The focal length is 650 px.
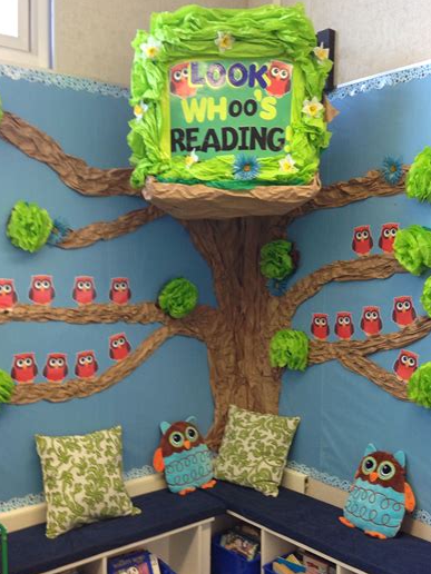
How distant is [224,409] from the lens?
3634 mm

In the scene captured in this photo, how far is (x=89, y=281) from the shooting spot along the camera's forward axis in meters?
3.11

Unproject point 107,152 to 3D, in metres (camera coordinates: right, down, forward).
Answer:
(-0.52, -0.65, 3.17)

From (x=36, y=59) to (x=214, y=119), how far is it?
0.90 meters

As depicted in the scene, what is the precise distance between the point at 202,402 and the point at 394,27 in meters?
2.10

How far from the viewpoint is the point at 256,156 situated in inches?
107

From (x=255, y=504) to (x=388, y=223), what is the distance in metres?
1.49

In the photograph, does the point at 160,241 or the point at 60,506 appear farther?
the point at 160,241

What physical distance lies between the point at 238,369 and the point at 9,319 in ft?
4.38

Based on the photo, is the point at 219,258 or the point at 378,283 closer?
the point at 378,283

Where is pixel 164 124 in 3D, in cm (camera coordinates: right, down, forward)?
(-21, -68, 275)

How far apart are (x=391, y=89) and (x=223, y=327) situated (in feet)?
4.91

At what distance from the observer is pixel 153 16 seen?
2740 mm

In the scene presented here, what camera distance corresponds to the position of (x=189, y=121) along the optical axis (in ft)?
9.02

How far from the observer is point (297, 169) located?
2.71 metres

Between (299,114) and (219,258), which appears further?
(219,258)

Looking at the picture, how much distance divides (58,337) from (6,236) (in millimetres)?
522

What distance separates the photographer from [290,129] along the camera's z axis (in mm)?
2732

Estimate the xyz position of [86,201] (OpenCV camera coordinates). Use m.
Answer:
(-0.61, -0.40, 3.11)

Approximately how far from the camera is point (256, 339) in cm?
358

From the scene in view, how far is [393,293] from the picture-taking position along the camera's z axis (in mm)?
2921
